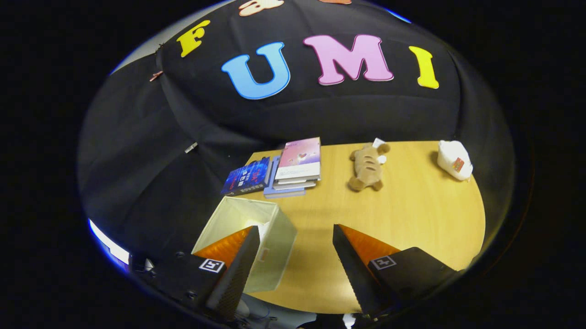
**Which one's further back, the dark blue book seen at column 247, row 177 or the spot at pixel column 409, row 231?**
the dark blue book seen at column 247, row 177

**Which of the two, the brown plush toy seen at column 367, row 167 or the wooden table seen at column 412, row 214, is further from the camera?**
the brown plush toy

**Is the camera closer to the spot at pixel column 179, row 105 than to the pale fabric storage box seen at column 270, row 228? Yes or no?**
no

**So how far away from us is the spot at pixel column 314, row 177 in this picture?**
490 mm

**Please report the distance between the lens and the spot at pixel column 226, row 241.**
107 mm

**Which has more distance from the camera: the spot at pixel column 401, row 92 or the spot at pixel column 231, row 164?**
the spot at pixel column 231, row 164

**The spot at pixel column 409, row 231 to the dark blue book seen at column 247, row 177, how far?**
657 mm

